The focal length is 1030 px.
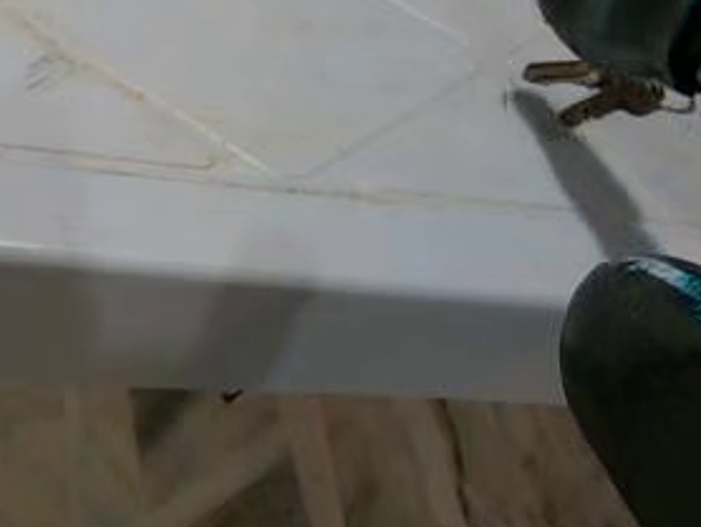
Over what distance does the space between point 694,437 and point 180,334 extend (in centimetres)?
14.8

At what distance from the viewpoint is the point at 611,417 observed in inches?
3.93

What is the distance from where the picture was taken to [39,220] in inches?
8.37

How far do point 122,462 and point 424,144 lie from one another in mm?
788

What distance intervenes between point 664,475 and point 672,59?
0.645 ft

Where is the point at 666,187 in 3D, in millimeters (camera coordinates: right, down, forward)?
(89, -22, 307)

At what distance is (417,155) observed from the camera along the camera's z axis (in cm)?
27.6

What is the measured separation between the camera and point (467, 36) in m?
0.331

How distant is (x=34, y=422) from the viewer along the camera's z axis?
0.983m

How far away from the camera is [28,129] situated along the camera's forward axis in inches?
9.07

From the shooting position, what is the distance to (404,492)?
1.112 m

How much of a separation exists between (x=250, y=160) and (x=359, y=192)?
0.028 meters

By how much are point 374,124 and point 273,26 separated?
46 mm

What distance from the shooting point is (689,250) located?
29.0 cm

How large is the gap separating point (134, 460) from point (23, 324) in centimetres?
82.5

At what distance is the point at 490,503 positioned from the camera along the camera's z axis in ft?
3.783

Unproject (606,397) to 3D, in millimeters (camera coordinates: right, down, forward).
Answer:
(23, 12, 100)

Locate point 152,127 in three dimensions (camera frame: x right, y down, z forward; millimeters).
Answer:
(-49, -34, 247)
